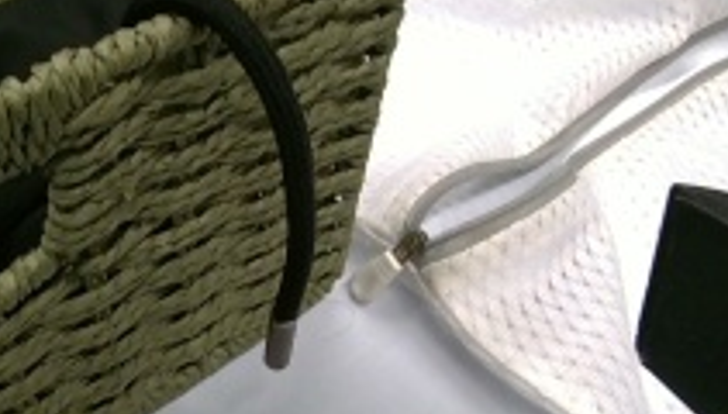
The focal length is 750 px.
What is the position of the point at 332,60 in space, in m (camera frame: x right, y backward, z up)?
(-0.007, -0.160, 0.031)

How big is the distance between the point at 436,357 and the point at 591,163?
0.364 ft

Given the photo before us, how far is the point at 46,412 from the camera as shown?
16.3cm

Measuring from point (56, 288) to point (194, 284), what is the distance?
0.125 ft

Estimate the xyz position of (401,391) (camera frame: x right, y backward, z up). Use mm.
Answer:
(10, -223, -54)

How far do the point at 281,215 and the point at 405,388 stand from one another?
0.070 m

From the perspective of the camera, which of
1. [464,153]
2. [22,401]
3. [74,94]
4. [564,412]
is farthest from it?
[464,153]

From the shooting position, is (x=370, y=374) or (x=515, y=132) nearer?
(x=370, y=374)

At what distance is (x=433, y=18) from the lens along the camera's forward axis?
344 mm

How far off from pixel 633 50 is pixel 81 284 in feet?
0.938

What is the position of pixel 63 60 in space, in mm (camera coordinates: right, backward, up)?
(-46, -109, 23)

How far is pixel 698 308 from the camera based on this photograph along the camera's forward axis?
3.66 inches

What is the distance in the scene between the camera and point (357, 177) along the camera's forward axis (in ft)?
0.660

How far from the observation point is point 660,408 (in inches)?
9.21

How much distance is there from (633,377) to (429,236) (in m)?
0.072

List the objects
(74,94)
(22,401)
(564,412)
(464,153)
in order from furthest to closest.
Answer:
(464,153), (564,412), (22,401), (74,94)

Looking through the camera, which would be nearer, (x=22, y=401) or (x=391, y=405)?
(x=22, y=401)

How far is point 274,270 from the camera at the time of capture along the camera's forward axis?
0.203 m

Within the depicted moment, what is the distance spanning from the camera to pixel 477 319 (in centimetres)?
23.6

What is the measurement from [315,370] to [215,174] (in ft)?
0.282

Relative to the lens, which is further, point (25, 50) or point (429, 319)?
point (429, 319)

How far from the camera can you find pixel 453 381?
229 millimetres

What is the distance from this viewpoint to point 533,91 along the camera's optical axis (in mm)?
328
